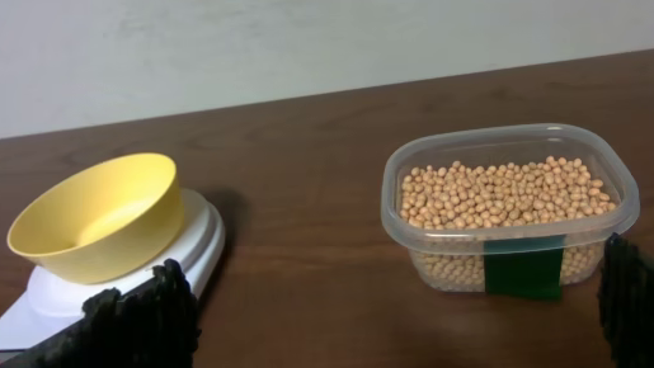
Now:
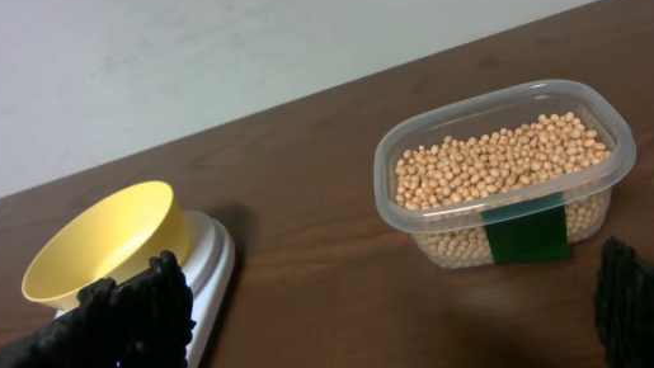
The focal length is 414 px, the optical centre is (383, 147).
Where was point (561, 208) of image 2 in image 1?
[560, 251]
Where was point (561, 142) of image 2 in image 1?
[566, 186]
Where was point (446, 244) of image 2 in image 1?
[442, 266]
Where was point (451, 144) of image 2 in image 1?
[458, 169]
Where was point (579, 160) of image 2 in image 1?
[582, 207]
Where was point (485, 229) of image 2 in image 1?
[484, 258]
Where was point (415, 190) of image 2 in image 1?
[420, 209]
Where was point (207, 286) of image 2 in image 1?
[194, 268]
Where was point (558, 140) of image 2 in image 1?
[563, 183]
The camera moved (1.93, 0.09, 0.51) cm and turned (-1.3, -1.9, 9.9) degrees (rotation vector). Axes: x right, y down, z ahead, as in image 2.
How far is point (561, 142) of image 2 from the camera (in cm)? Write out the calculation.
In image 1: (566, 186)
Lens distortion: small
Without the rotation = (566, 186) rotated by (1.3, 1.9, -9.9) degrees = (586, 143)
Disparity in x = 586 - 561 = 25 px
Pixels from centre = 586 - 383 = 203 px
Depth = (focal length * move right - pixels from centre * move ahead) / disparity = (414 * 1.93 - 203 * 0.51) / 25 = (799.02 - 103.53) / 25 = 695.49 / 25 = 27.8 cm
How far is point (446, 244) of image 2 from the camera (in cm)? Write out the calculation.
In image 1: (442, 266)
Lens distortion: small
Without the rotation = (442, 266) rotated by (1.3, 1.9, -9.9) degrees = (474, 244)
Disparity in x = 474 - 446 = 28 px
Pixels from centre = 474 - 383 = 91 px
Depth = (focal length * move right - pixels from centre * move ahead) / disparity = (414 * 1.93 - 91 * 0.51) / 28 = (799.02 - 46.41) / 28 = 752.61 / 28 = 26.9 cm
